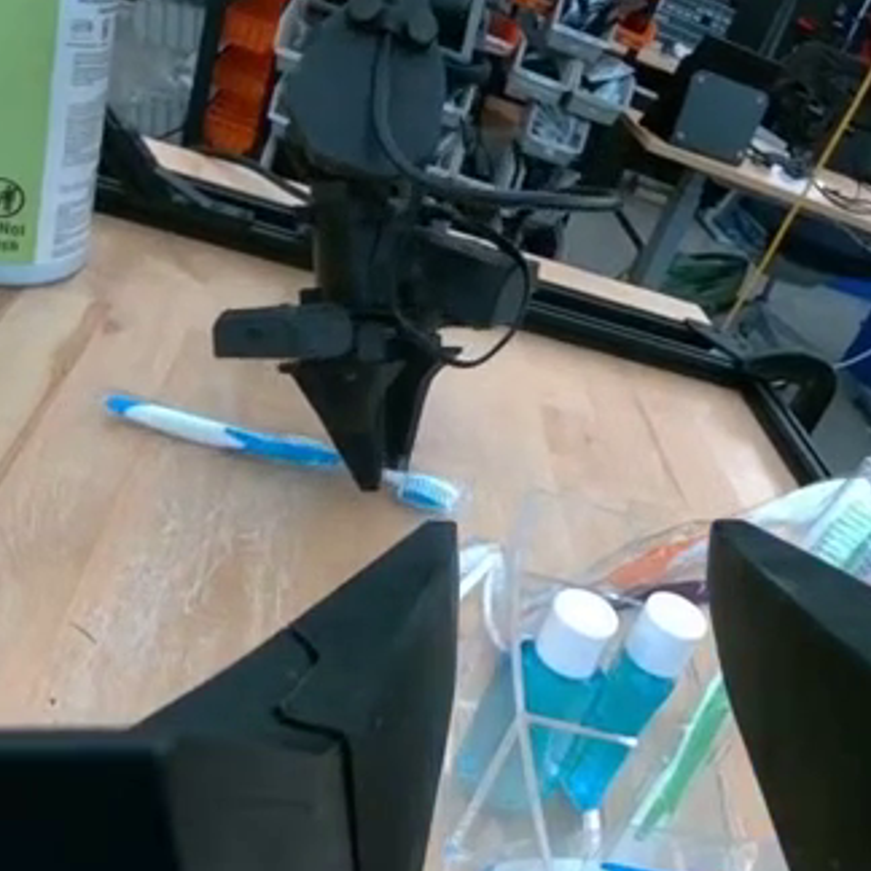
Input: Starting at the blue-bristled toothbrush @ (426,493) in the picture, which direction, right or left, leads horizontally to the white cap @ (582,625)?
Output: right
Input: If the white cap @ (582,625) were nudged slightly to the right from the camera's view, would the white cap @ (582,625) and the blue-bristled toothbrush @ (426,493) end up closer together or further apart?
Output: further apart
Input: Scanning the photo bottom row first and moving up, which gets encountered earlier, the white cap @ (582,625) or the blue-bristled toothbrush @ (426,493)?
Output: the white cap
Input: If a sonar at the camera pinged, whose echo would come back first, the blue-bristled toothbrush @ (426,493) or the white cap @ (582,625)?
Output: the white cap
